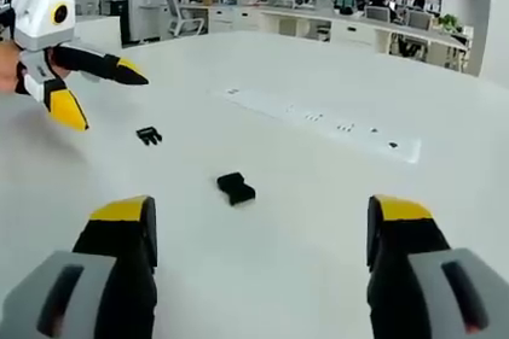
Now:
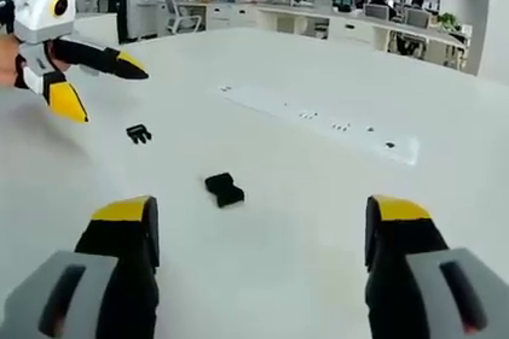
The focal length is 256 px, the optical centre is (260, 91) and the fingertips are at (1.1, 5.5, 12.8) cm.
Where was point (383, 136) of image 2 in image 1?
[387, 137]
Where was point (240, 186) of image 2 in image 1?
[250, 184]
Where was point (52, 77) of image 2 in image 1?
[53, 85]
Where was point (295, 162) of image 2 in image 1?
[301, 162]
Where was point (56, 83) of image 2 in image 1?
[56, 91]
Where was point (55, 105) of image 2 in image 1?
[55, 112]
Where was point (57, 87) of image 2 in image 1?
[57, 94]
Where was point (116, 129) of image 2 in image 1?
[121, 134]
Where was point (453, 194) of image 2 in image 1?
[454, 193]
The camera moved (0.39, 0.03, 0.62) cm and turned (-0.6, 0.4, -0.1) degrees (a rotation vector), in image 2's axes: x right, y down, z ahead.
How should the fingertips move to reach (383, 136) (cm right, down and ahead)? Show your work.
Same point in image 1: (387, 137)
Lens distortion: too large to triangulate
Estimated depth ≈ 25.1 cm
Right of the camera ≈ 13.4 cm
Down from the camera ≈ 4.9 cm
From the fingertips = (right, down, depth) - fingertips = (13.4, 4.9, 25.1) - (1.1, 5.5, 12.8) = (12.3, -0.6, 12.3) cm
Would closing now pinch that exact spot? no
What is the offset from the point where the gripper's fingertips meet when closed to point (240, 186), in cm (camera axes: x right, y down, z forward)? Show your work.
Same point in image 1: (250, 184)
Lens distortion: small
Corrected for the turn = (250, 184) rotated by (0.6, -0.4, 0.1) degrees = (248, 181)
Parallax in x = 248 - 240 = 8 px, too small to triangulate
Estimated depth ≈ 18.2 cm
Right of the camera ≈ -1.5 cm
Down from the camera ≈ 7.1 cm
From the fingertips = (right, down, depth) - fingertips = (-1.5, 7.1, 18.2) - (1.1, 5.5, 12.8) = (-2.6, 1.6, 5.4) cm
Would closing now pinch that exact spot? no
